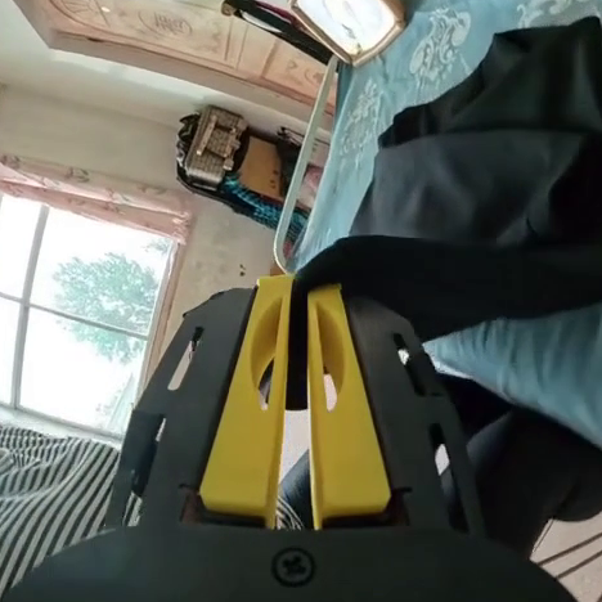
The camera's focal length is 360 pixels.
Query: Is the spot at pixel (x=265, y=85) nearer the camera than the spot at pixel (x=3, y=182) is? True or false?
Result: true
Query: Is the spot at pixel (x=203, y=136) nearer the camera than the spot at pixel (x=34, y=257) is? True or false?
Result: true
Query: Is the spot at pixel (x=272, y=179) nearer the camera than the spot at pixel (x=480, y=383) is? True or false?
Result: false
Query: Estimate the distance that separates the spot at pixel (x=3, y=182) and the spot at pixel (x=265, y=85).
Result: approx. 3.58 meters
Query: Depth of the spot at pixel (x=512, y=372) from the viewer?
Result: approx. 0.49 meters
